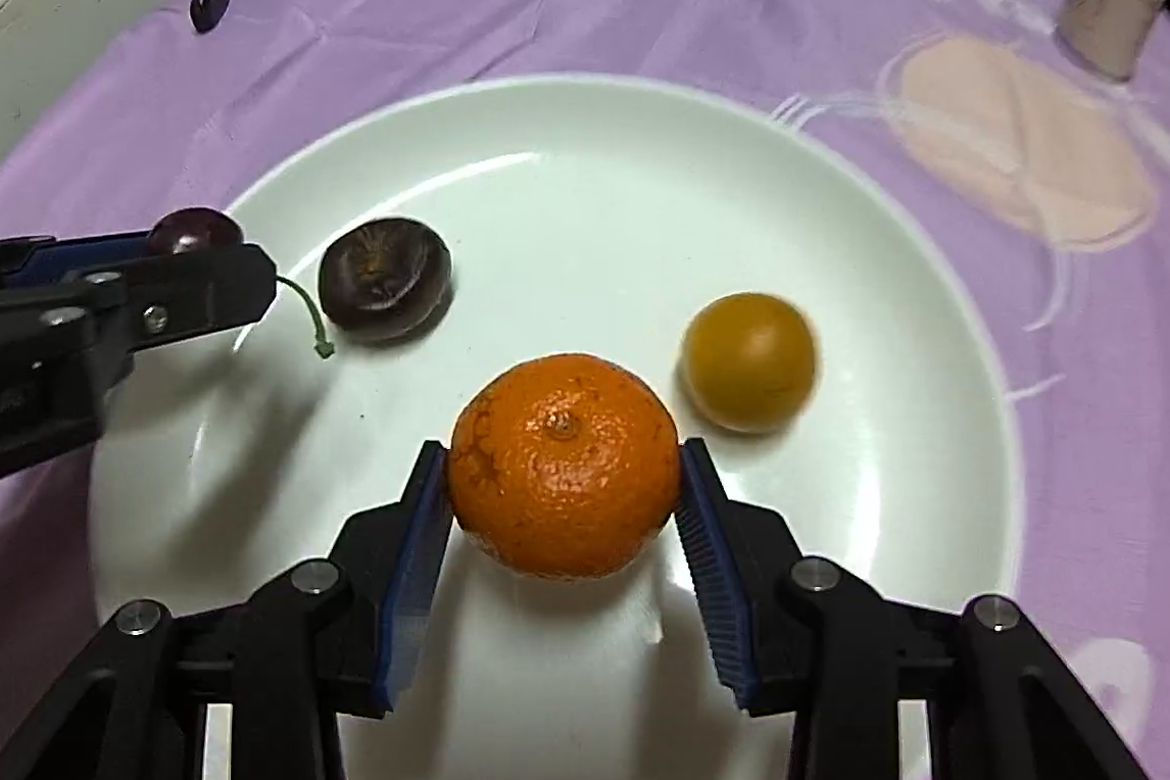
**To set a cup at the far left of the pair in the image, next to which object should it go, the yellow fruit located at (748, 359) or the orange located at (565, 465)?**
The orange

**If the yellow fruit located at (748, 359) and the orange located at (565, 465) swapped places, which one would move leftward in the picture, the yellow fruit located at (748, 359) or the orange located at (565, 465)?**
The yellow fruit

